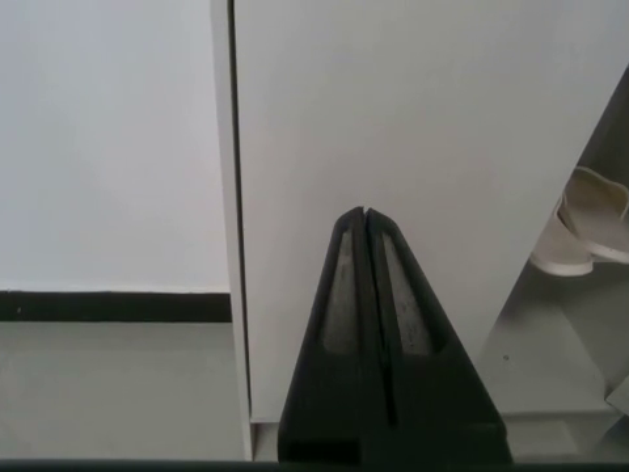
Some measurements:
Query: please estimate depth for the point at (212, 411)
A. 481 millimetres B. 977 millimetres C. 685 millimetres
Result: A. 481 millimetres
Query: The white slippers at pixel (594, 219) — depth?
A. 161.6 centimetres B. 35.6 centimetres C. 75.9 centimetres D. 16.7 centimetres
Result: B. 35.6 centimetres
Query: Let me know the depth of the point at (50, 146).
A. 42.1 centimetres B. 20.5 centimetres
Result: A. 42.1 centimetres
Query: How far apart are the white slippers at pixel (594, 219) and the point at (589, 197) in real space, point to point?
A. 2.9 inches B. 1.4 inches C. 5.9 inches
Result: B. 1.4 inches
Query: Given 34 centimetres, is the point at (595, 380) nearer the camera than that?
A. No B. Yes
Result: A. No
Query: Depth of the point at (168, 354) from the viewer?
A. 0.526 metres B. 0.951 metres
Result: A. 0.526 metres
